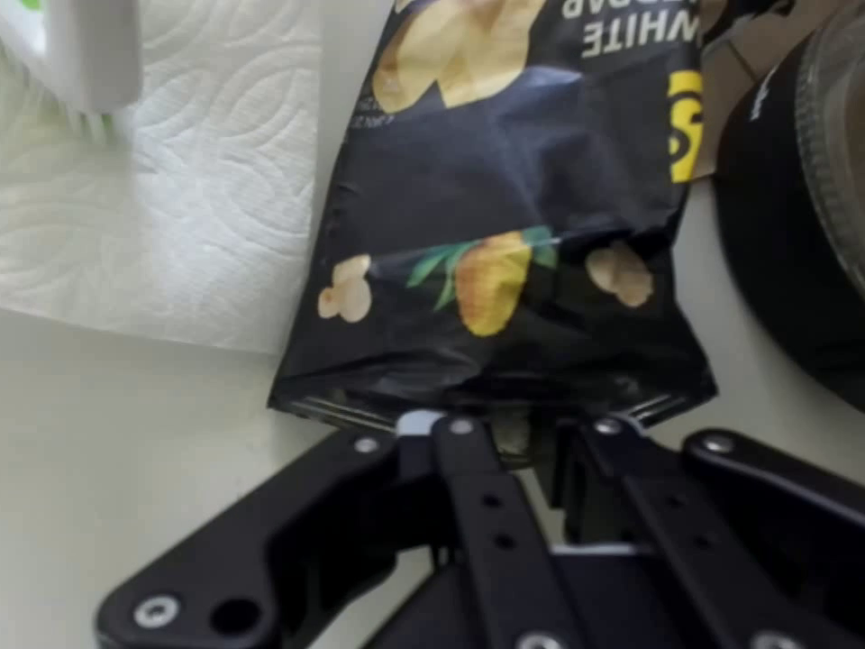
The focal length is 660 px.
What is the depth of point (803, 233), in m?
0.209
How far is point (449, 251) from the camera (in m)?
0.135
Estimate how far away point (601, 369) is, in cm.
13.2
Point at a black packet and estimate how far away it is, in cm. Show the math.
Location: (490, 298)
Edges: (323, 214), (679, 214)
Size in the image = 679 − 323 = 356 px
Actual size ≈ 7.4 cm
Distance = focal length × actual size / size in the image = 660 × 7.4 / 356 = 13.7 cm
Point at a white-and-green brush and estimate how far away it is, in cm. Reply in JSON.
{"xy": [69, 39], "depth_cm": 14.4}
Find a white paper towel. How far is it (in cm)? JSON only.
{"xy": [138, 237], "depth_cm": 17.2}
